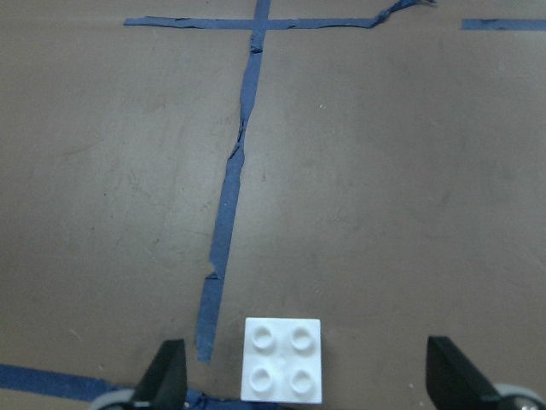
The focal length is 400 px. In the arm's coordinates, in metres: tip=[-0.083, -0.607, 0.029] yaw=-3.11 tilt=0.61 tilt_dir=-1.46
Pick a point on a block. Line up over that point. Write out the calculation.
Block: at (281, 354)
Spot straight below the gripper: (303, 348)
Gap right in the picture ≈ -0.009 m
Gap up in the picture ≈ -0.002 m
Picture right, in the arm's axes = (cos(yaw), sin(yaw)) = (cos(-3.11), sin(-3.11)) = (-1.000, -0.032)
Picture up, in the arm's axes = (-sin(yaw), cos(yaw)) = (0.032, -1.000)
Move = gap right × picture right + gap up × picture up = -0.009 × (-1.000, -0.032) + (-0.002) × (0.032, -1.000) = (0.009, 0.002) m
Goal = tip + move = (-0.083, -0.607) + (0.009, 0.002) = (-0.074, -0.605) m
Length of the move = √(0.009² + 0.002²) = 0.009 m
Lined up before the move (within 0.02 m)? 0.009 < 0.02, so yes
